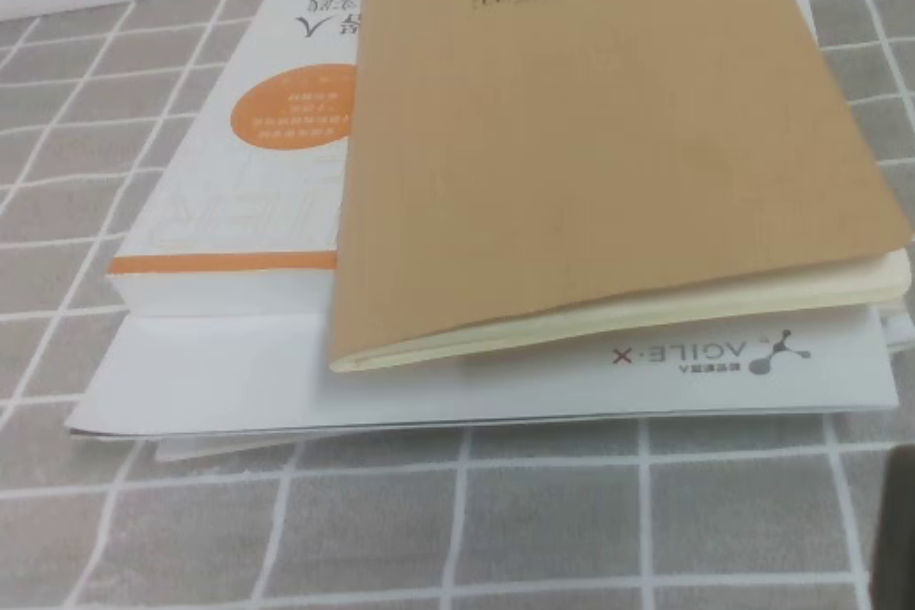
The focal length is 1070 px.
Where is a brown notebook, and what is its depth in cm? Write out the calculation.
Position in the image: (600, 110)
Opposite edges: (348, 172), (822, 64)
Size in pixels = √((822 - 348)² + (172 - 64)²) = 486 px
Real size ≈ 13.7 cm
Distance = focal length · real size / size in pixels = 1070 · 13.7 / 486 = 30.2 cm
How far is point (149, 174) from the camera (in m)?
0.397
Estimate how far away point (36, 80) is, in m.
0.461
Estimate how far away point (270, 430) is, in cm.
27.5
